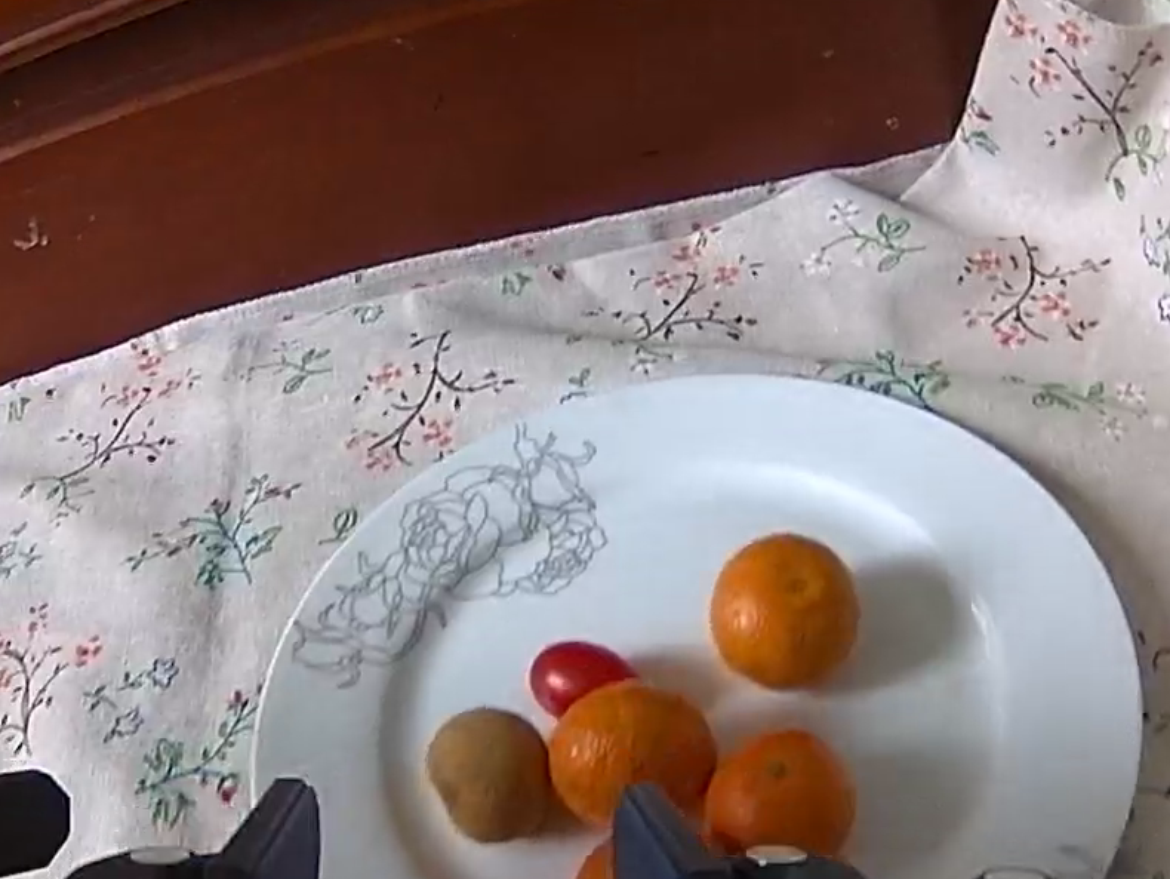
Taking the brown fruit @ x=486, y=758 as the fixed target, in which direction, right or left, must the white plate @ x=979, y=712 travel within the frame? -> left
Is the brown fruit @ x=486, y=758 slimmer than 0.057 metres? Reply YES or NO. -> YES
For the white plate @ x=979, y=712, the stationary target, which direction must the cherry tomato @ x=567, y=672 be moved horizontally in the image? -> right
